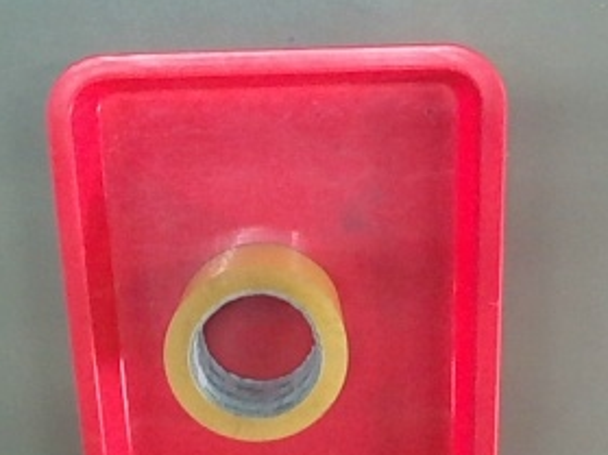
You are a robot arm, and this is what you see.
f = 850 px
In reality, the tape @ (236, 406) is 0.106 metres wide.
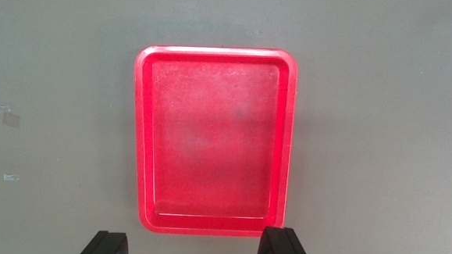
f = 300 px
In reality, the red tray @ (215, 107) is 0.263 metres wide.
